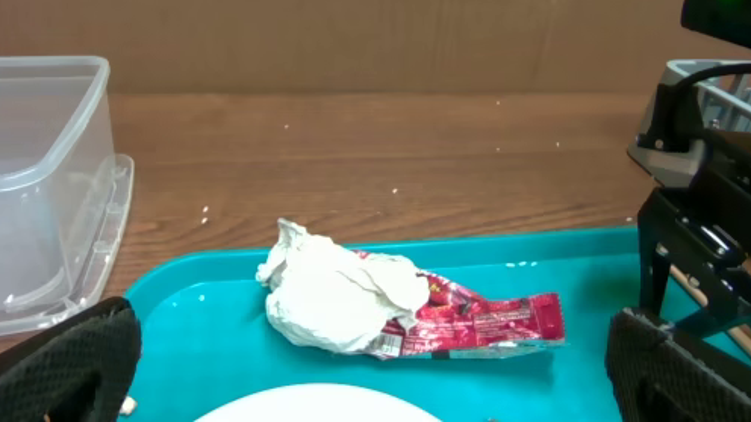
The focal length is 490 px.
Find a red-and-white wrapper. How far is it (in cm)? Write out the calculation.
Pixel: (470, 325)
Opposite edges: (463, 287), (464, 357)
Span in the image = √((464 − 463)² + (357 − 287)²) = 70 px
Physical span ≈ 4.1 cm
Depth = focal length × physical span / span in the image = 490 × 4.1 / 70 = 28.7 cm
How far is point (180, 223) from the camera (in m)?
0.381
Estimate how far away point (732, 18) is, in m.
0.220
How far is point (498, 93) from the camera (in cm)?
65.4
